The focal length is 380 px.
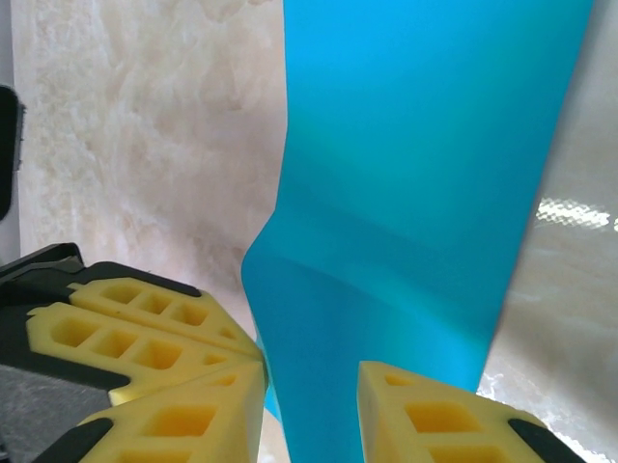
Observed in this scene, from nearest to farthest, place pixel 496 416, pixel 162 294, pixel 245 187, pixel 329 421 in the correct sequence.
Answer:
pixel 496 416 → pixel 162 294 → pixel 329 421 → pixel 245 187

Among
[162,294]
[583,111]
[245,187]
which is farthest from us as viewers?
[245,187]

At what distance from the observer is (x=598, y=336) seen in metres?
0.087

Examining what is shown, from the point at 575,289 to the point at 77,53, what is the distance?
1.204 ft

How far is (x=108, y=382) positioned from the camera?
0.087 meters

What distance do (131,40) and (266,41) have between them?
0.133 metres

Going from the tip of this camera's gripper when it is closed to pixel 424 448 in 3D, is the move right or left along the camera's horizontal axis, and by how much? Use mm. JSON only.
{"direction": "right", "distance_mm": 16}

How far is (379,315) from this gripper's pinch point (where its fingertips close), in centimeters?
4.2

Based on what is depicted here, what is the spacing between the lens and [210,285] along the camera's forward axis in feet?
0.651

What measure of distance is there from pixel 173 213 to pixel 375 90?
143 millimetres

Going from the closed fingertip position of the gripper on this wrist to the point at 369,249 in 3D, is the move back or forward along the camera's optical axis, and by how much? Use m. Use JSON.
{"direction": "forward", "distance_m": 0.035}

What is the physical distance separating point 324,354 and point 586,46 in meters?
0.122

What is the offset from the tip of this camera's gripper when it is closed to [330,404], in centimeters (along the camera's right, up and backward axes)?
(0.8, -3.0, -5.2)

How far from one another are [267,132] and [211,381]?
0.108m

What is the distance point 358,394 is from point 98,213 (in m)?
0.281

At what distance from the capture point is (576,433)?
9.2 cm

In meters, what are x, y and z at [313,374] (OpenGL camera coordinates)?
(0.002, -0.055, -0.150)

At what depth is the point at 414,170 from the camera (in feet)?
0.378

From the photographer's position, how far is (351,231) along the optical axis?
13.3 cm

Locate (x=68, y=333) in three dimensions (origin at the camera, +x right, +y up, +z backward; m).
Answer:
(-0.065, -0.026, -0.101)

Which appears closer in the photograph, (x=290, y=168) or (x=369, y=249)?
(x=369, y=249)

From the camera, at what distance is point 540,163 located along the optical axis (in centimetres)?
9.2

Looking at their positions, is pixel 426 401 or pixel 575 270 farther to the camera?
pixel 575 270

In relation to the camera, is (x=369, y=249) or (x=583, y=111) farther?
(x=369, y=249)

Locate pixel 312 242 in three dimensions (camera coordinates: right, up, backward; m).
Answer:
(0.001, -0.003, -0.146)

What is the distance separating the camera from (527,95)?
0.304 ft

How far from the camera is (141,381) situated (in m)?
0.090
